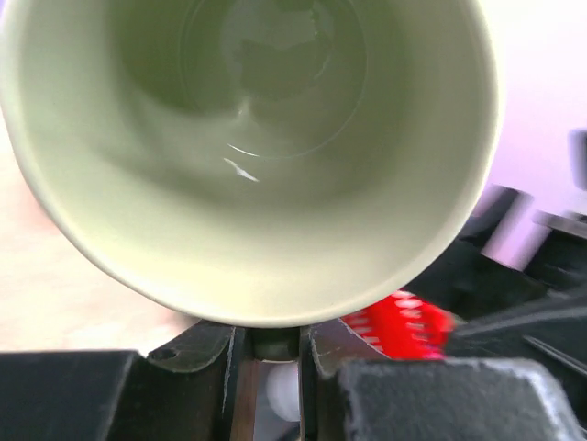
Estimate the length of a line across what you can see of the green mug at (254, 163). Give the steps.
Actual size ≈ 9.0 cm
Edges: (19, 163), (490, 163)
Size in pixels = 490 - 19 = 471 px
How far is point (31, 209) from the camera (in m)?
0.431
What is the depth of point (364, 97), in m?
0.132
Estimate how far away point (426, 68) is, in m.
0.088
